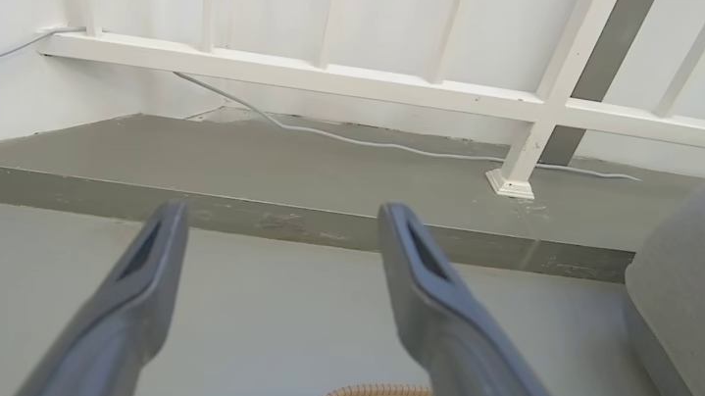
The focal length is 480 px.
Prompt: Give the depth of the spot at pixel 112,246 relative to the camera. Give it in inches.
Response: approximately 28.2 in

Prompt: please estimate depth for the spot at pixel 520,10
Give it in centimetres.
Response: approximately 103.3 cm

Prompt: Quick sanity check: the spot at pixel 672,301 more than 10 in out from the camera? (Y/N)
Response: Y

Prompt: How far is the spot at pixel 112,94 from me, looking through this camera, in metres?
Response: approximately 0.863 m

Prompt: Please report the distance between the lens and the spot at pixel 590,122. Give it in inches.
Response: approximately 35.3 in

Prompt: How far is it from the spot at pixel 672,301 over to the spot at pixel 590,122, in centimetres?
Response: approximately 34.8 cm

